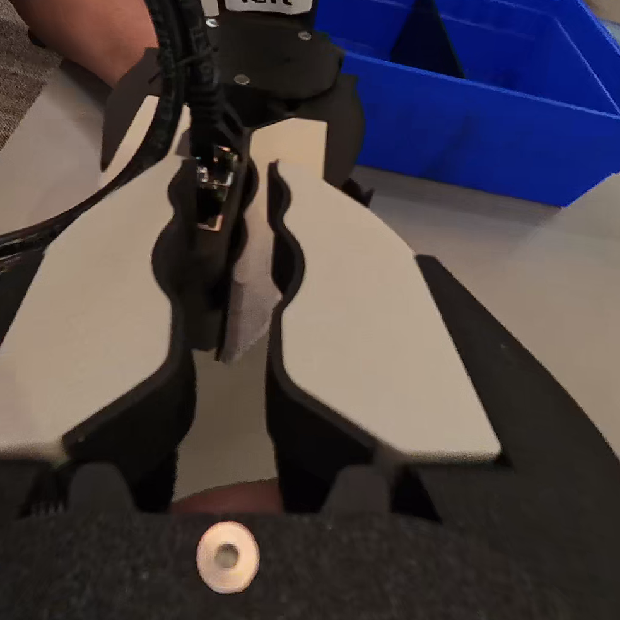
[request] Along the viewing direction, how far away is the surface at column 19, row 189? A rough figure will do. Reply in plain English.
[reply] Around 29 centimeters.
[request] What depth does the camera see the surface at column 255, row 419 at? A rough figure will do. Reply in plain English.
[reply] Depth: 28 centimeters.
[request] Does the surface at column 369, row 573 or the surface at column 343, row 163 sit farther from the camera? Reply in plain English.
[reply] The surface at column 343, row 163 lies farther out.
